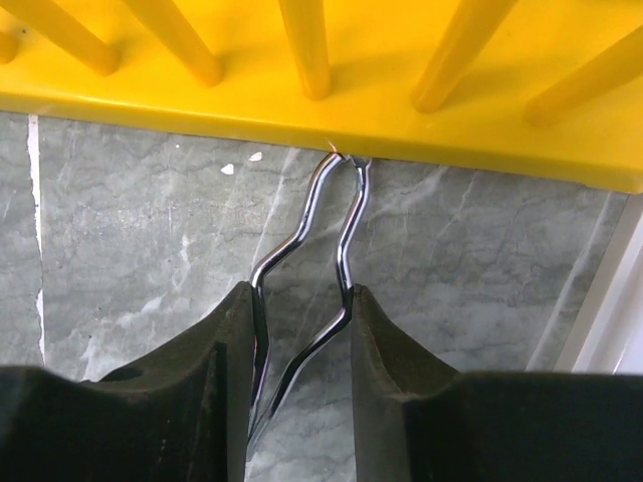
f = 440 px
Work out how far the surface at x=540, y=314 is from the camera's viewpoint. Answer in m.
0.15 metres
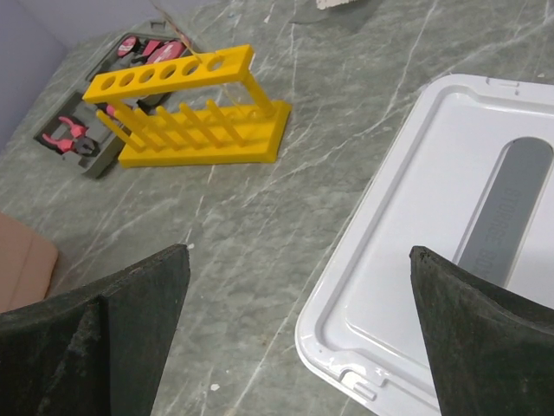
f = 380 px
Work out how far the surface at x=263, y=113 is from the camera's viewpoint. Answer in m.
0.42 metres
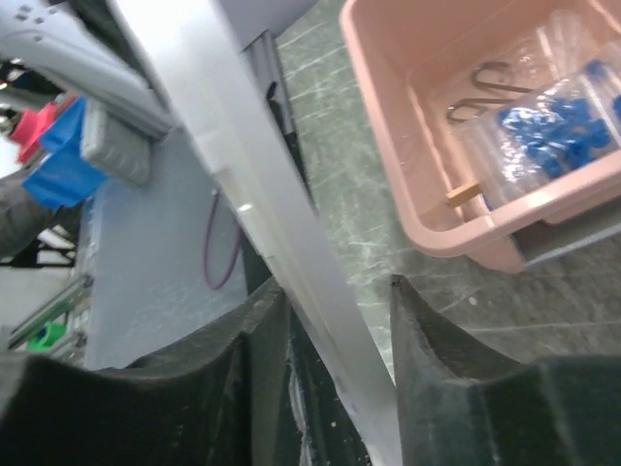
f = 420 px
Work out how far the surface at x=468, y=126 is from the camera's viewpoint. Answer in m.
0.33 metres
